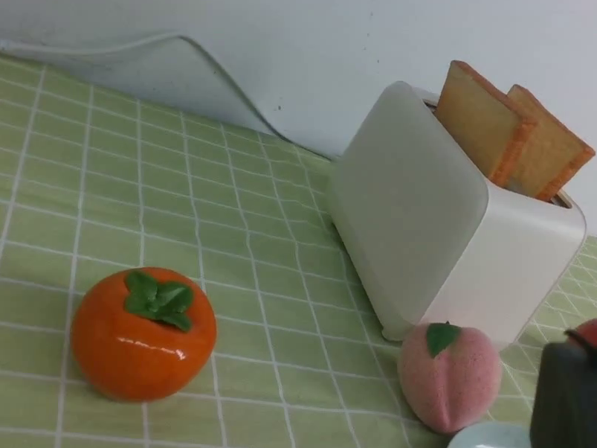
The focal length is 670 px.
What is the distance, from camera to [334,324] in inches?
21.07

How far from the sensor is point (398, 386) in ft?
1.66

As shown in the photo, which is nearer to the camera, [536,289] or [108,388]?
[108,388]

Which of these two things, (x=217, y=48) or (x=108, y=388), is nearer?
(x=108, y=388)

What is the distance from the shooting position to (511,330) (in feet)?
1.87

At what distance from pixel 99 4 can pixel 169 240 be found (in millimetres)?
284

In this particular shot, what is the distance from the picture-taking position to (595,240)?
3.428ft

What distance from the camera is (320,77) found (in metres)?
0.76

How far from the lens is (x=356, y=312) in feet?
1.85

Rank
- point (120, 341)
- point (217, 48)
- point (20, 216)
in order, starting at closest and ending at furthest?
1. point (120, 341)
2. point (20, 216)
3. point (217, 48)

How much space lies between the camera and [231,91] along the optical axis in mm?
747

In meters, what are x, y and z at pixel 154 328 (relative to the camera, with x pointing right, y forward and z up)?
(-0.076, 0.358, -0.055)

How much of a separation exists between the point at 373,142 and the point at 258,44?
0.19 meters

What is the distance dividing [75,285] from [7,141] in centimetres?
16.5

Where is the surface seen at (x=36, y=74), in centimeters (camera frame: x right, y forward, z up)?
(-24.6, 64.5, 14.1)

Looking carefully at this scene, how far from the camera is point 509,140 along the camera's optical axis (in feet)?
1.60

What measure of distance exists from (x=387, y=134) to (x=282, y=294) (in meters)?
0.18

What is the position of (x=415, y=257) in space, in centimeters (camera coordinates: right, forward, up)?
(9.4, 53.2, -2.6)

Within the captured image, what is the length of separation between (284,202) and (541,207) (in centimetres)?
25.3

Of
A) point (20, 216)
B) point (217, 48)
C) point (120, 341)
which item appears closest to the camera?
point (120, 341)

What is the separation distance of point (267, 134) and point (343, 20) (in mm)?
156

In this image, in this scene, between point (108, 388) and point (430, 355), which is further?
point (430, 355)

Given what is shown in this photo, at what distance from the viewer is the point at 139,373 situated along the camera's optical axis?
0.35 meters
